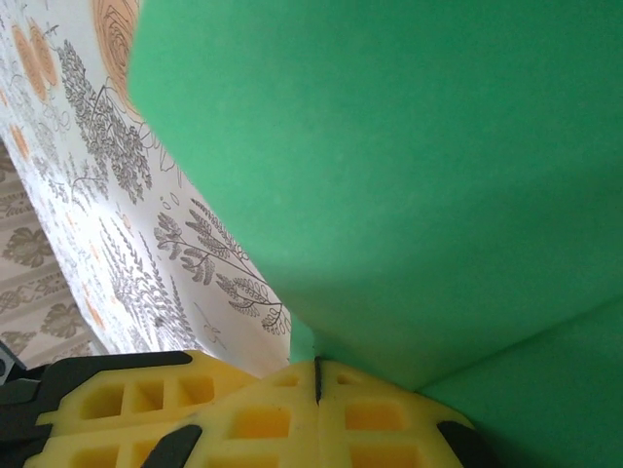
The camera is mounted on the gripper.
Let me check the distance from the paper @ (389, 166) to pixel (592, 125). Straight line: 2.5 cm.
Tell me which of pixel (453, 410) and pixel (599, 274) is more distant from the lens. It would be pixel (453, 410).
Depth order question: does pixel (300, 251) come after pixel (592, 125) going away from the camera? Yes
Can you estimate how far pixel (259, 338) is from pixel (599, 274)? 9.5 cm
